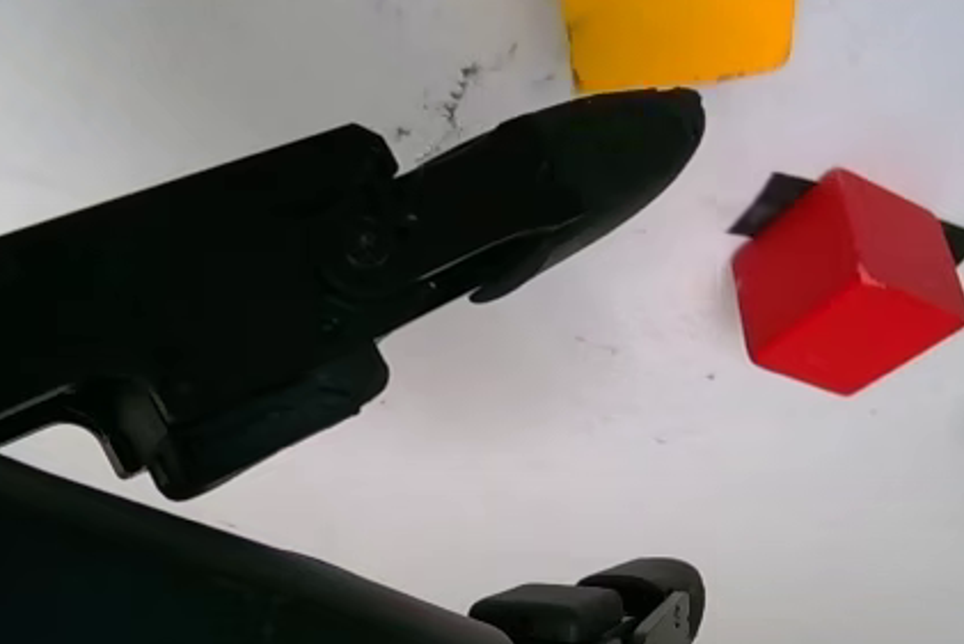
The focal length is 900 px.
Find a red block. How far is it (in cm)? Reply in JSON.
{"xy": [848, 285], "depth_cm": 26.0}
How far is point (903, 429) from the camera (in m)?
0.417
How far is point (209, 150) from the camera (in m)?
0.286
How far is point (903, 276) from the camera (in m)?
0.266
